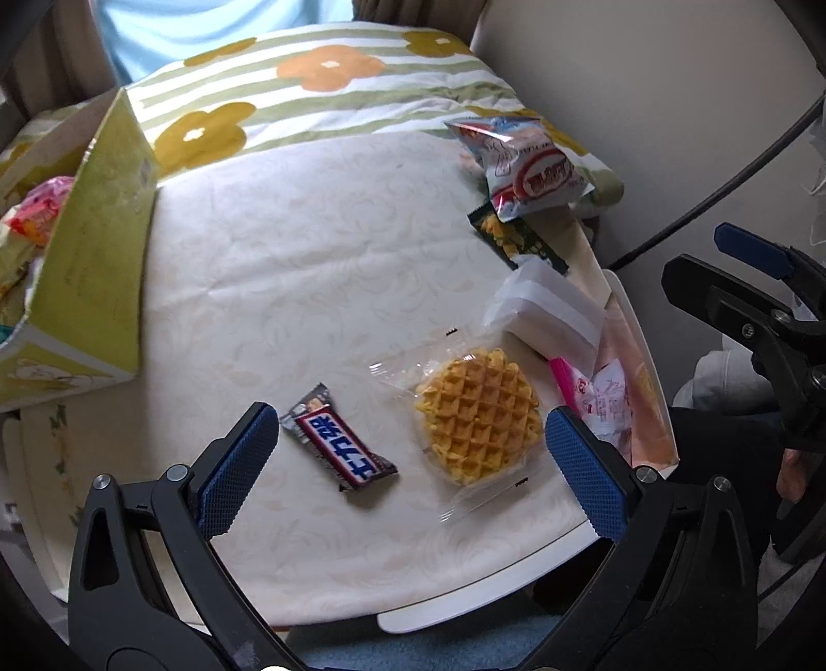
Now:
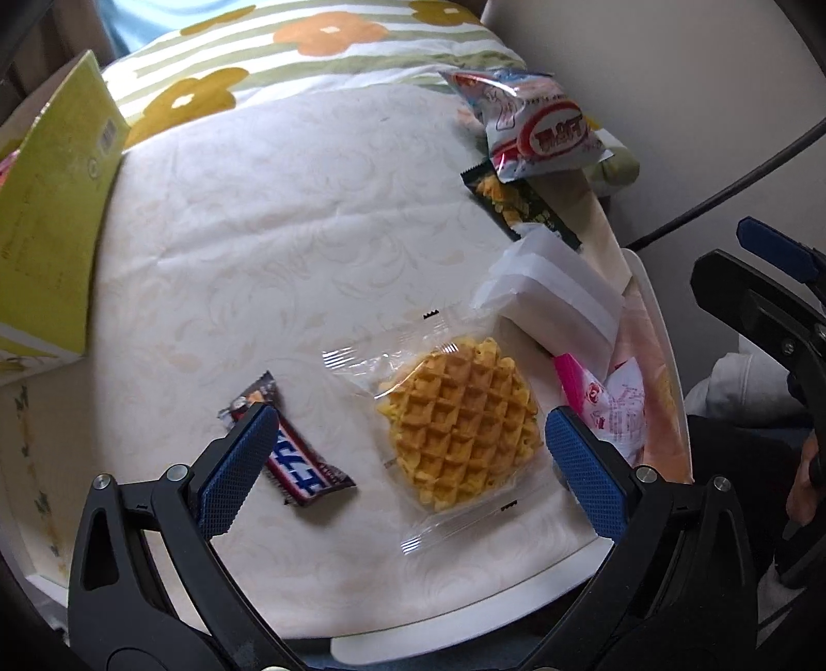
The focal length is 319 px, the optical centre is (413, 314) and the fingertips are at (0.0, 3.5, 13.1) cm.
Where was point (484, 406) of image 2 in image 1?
[497, 400]
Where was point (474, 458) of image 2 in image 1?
[492, 441]
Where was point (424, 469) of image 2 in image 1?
[455, 451]
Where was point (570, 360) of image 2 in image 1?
[561, 362]
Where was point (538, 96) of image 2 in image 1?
[529, 146]
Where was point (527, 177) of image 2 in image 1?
[522, 216]
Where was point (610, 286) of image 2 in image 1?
[594, 302]
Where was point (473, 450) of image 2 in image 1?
[491, 435]
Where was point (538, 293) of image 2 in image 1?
[534, 312]
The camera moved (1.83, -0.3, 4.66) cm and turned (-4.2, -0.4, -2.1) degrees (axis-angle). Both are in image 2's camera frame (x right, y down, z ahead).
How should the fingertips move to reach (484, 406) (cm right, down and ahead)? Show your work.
In image 1: (497, 400)
Lens distortion: small
With the camera's turn undone = (497, 400) rotated by (4.2, 0.4, 2.1) degrees = (495, 378)
Disparity in y = 378 − 406 = -28 px
Pixels from centre = 378 − 314 = 64 px
Depth = (focal length × move down − pixels from centre × move ahead) / disparity = (319 × (-0.3) − 64 × 4.66) / (-28) = (-95.7 − 298.24) / (-28) = -393.94 / (-28) = 14.1 cm
Right of the camera ≈ 3.3 cm
Down from the camera ≈ 4.3 cm
Offset = (right, down, depth) − fingertips = (3.3, 4.3, 14.1) − (0.0, 3.5, 13.1) = (3.3, 0.8, 1.0) cm
Is that point where the fingertips would close? maybe
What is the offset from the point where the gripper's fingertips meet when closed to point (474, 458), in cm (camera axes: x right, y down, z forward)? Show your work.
In image 1: (492, 441)
Lens distortion: small
With the camera's turn undone = (492, 441) rotated by (4.2, 0.4, 2.1) degrees = (488, 418)
Disparity in y = 418 − 458 = -40 px
Pixels from centre = 418 − 314 = 104 px
Depth = (focal length × move down − pixels from centre × move ahead) / disparity = (319 × (-0.3) − 104 × 4.66) / (-40) = (-95.7 − 484.64) / (-40) = -580.34 / (-40) = 14.5 cm
Right of the camera ≈ 3.0 cm
Down from the camera ≈ 7.2 cm
Offset = (right, down, depth) − fingertips = (3.0, 7.2, 14.5) − (0.0, 3.5, 13.1) = (3.0, 3.7, 1.4) cm
Is that point where the fingertips would close? no
